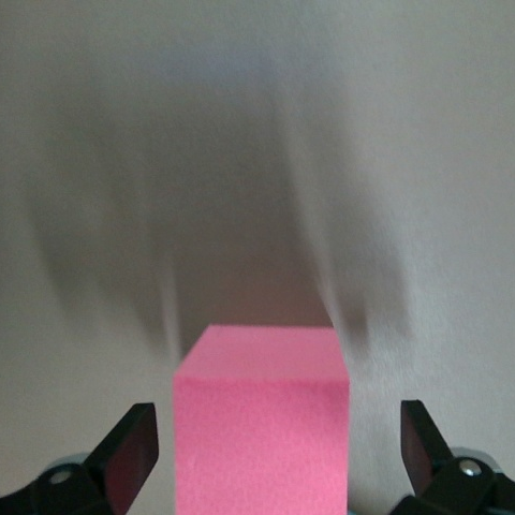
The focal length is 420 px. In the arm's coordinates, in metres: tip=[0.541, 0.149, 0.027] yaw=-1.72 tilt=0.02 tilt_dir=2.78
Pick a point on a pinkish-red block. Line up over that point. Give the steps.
Pinkish-red block: at (260, 392)
Going straight down, the gripper lands at: (279, 410)
Gap right in the picture ≈ -0.004 m
Gap up in the picture ≈ 0.020 m
Picture right, in the arm's axes = (cos(yaw), sin(yaw)) = (cos(-1.72), sin(-1.72)) = (-0.149, -0.989)
Picture up, in the arm's axes = (-sin(yaw), cos(yaw)) = (0.989, -0.149)
Move = gap right × picture right + gap up × picture up = -0.004 × (-0.149, -0.989) + 0.020 × (0.989, -0.149) = (0.020, 0.001) m
Target = tip + move = (0.541, 0.149) + (0.020, 0.001) = (0.561, 0.150) m
Distance to move = √(0.020² + 0.001²) = 0.02002 m
Lined up already (within 0.02 m)? 0.02002 ≥ 0.02, so no
